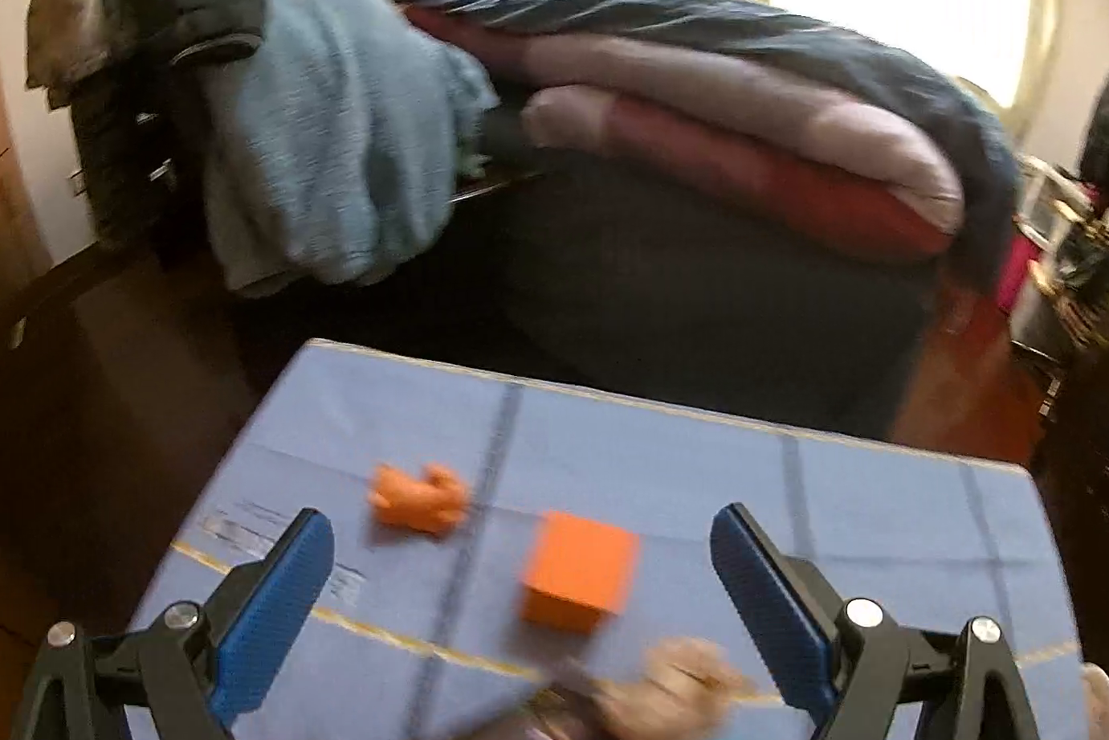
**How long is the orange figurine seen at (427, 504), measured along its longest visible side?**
My estimate is 43 millimeters.

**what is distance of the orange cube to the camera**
Close to 172 millimeters.

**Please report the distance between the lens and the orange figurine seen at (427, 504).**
The depth is 209 millimeters.

